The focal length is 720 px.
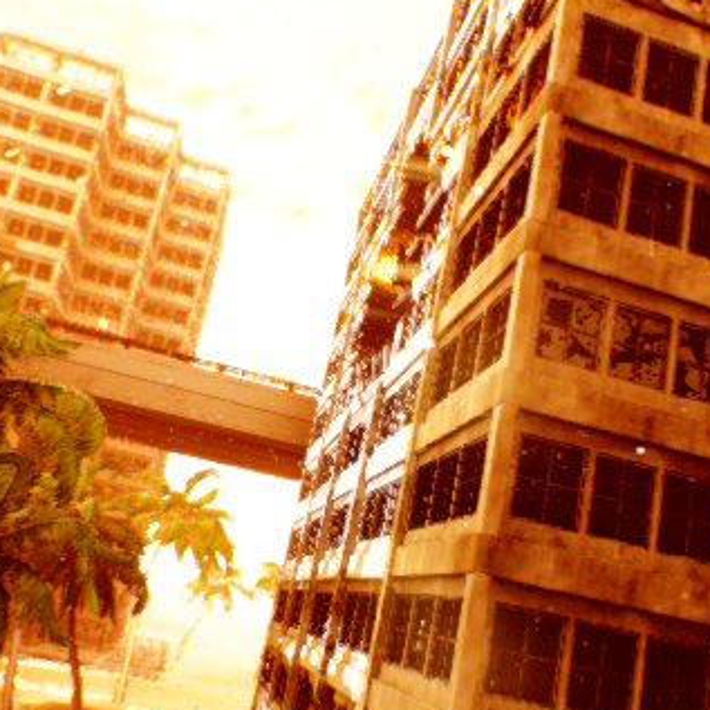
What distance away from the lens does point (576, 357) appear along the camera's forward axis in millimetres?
18269

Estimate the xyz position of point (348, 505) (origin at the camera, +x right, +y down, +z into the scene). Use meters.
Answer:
(-0.23, 5.22, 23.99)

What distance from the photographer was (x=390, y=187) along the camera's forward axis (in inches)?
1236

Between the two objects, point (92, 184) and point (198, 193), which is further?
point (198, 193)

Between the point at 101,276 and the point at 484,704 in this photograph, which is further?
the point at 101,276

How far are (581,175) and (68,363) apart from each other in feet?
98.9

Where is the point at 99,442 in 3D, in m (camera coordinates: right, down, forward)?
(-5.45, 1.93, 15.09)

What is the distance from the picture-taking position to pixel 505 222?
1597 cm

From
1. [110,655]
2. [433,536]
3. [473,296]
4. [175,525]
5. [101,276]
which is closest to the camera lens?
[433,536]

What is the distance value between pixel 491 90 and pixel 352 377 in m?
13.6

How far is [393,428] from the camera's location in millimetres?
20709

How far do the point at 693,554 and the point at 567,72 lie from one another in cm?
1651

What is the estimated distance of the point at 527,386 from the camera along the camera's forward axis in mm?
12849

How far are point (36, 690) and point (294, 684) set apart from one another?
24546mm

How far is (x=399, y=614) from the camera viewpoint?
15685 mm

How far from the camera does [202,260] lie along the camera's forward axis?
7178cm

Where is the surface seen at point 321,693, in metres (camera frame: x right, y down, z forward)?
(-0.97, 9.81, 19.51)

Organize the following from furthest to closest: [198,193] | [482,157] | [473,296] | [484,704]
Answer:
[198,193], [482,157], [473,296], [484,704]

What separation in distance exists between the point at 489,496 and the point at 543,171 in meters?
6.39

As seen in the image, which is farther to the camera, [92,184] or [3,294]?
[92,184]

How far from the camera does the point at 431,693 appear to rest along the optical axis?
39.6 ft

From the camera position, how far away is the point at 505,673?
20.9 m

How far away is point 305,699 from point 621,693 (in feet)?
34.7
